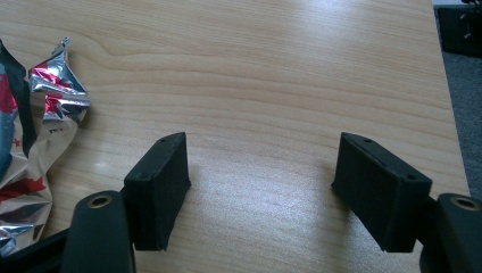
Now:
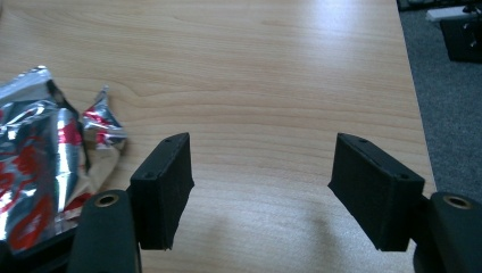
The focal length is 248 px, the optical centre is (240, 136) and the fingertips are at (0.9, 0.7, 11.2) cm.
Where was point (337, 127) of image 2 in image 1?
[353, 112]
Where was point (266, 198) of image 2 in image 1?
[264, 195]
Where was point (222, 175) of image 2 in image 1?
[211, 163]
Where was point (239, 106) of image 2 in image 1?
[236, 77]
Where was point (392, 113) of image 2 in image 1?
[419, 100]
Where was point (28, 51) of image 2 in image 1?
out of view
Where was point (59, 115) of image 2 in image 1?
out of view
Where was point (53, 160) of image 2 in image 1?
out of view
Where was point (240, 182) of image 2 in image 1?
[233, 173]
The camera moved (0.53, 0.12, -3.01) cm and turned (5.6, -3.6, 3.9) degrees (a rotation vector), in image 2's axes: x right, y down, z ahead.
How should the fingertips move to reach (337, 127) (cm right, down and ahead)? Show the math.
Match in image 1: (353, 112)
Lens distortion: small
Corrected for the turn = (353, 112) rotated by (-5.6, 3.6, -3.9) degrees = (370, 128)
Parallax in x = 370 - 337 = 33 px
Pixels from centre = 370 - 240 = 130 px
Depth = (focal length * move right - pixels from centre * move ahead) / parallax = (248 * 0.53 - 130 * (-3.01)) / 33 = (131.44 - (-391.3)) / 33 = 522.74 / 33 = 15.8 cm
Right of the camera = (x - centre x) * depth / focal length = (337 - 240) * 15.8 / 248 = 6.2 cm
Down from the camera = (y - centre y) * depth / focal length = (127 - 136) * 15.8 / 248 = -0.6 cm
Offset = (right, down, depth) - fingertips = (6.2, -0.6, 15.8) - (0.9, 0.7, 11.2) = (5.3, -1.3, 4.6) cm
Is that point where the fingertips would close? no
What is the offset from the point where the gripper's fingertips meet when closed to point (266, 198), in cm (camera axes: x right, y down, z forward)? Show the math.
Match in image 1: (264, 195)
Lens distortion: small
Corrected for the turn = (264, 195) rotated by (-5.6, 3.6, -3.9) degrees = (286, 220)
Parallax in y = 220 - 198 = 22 px
Pixels from centre = 220 - 136 = 84 px
Depth = (focal length * move down - pixels from centre * move ahead) / parallax = (248 * 0.12 - 84 * (-3.01)) / 22 = (29.76 - (-252.84)) / 22 = 282.6 / 22 = 12.8 cm
Right of the camera = (x - centre x) * depth / focal length = (266 - 240) * 12.8 / 248 = 1.3 cm
Down from the camera = (y - centre y) * depth / focal length = (198 - 136) * 12.8 / 248 = 3.2 cm
Offset = (right, down, depth) - fingertips = (1.3, 3.2, 12.8) - (0.9, 0.7, 11.2) = (0.4, 2.5, 1.6) cm
Is that point where the fingertips would close? no
